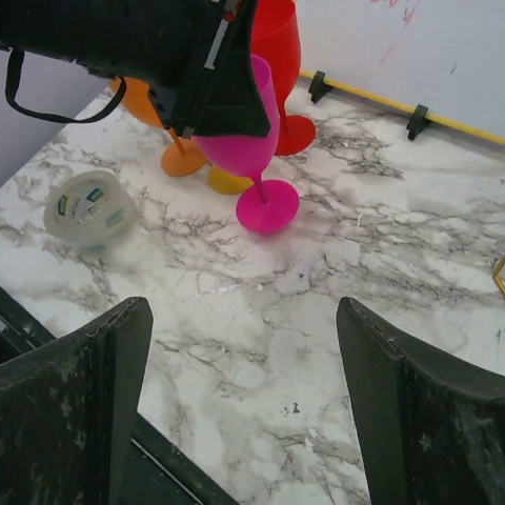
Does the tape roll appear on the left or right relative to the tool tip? left
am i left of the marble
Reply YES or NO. YES
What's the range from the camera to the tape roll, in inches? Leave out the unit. 20
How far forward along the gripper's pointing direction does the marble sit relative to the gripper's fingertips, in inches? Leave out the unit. 9
